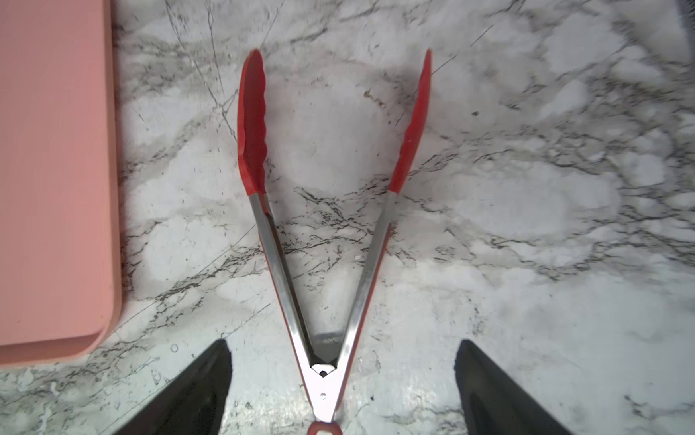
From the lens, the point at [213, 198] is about 19.9cm away.
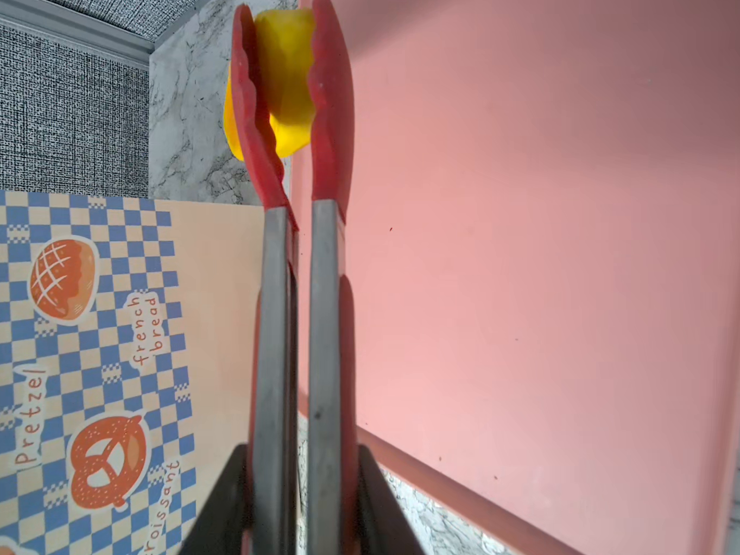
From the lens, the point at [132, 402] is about 23.2cm away.
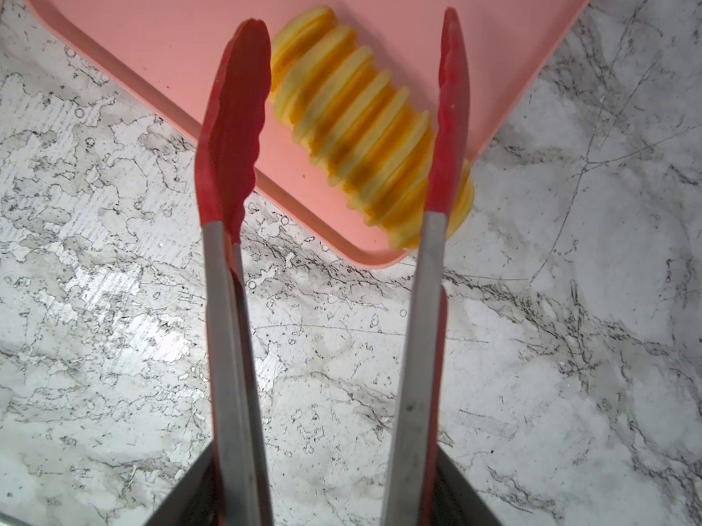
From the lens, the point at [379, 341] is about 25.5cm away.
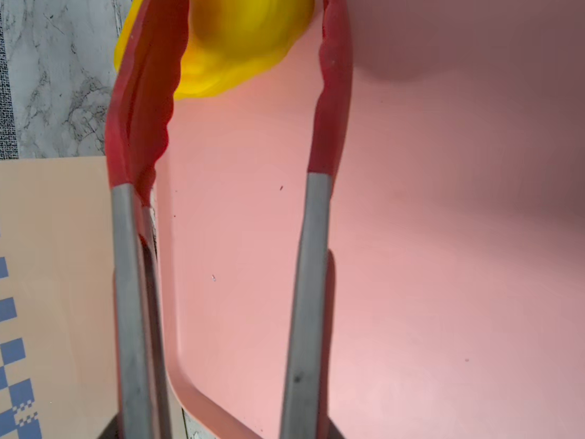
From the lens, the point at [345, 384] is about 17.4cm away.
